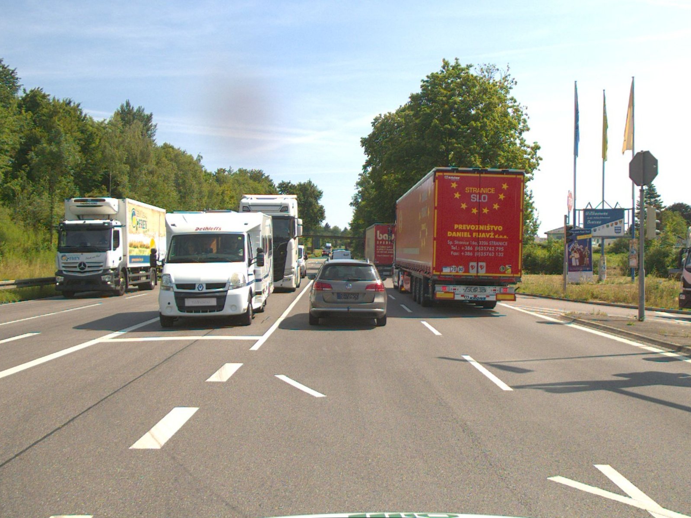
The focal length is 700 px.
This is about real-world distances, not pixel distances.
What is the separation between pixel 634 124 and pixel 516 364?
3391 cm

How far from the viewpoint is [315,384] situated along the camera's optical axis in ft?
28.4

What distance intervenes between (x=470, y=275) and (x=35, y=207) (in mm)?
50435

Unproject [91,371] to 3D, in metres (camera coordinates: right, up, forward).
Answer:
(-3.48, -1.47, 9.67)

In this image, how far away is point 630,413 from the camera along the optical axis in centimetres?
722

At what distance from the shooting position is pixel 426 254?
21478 mm

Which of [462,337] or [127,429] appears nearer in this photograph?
[127,429]

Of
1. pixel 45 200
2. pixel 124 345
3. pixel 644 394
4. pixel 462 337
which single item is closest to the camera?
pixel 644 394

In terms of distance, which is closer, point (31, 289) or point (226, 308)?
point (226, 308)

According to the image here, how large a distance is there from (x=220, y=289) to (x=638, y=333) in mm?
9423

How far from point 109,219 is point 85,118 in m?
47.3

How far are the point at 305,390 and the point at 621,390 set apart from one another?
3.86 metres

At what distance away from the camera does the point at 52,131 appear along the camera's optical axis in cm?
5850

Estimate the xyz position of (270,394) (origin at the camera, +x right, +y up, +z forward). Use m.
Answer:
(-0.86, -1.48, 8.01)

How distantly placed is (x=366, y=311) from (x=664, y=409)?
7767 millimetres

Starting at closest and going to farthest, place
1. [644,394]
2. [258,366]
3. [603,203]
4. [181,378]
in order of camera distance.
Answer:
[644,394] → [181,378] → [258,366] → [603,203]

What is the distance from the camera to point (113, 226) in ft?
95.8

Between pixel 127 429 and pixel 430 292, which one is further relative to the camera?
pixel 430 292

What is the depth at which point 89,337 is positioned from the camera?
14.3 meters

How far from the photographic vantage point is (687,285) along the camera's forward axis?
2482 cm

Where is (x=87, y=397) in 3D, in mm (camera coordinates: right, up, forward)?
(-2873, -1476, 7878)

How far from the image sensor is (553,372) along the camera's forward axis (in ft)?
32.4

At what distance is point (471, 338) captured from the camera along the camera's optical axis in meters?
14.0
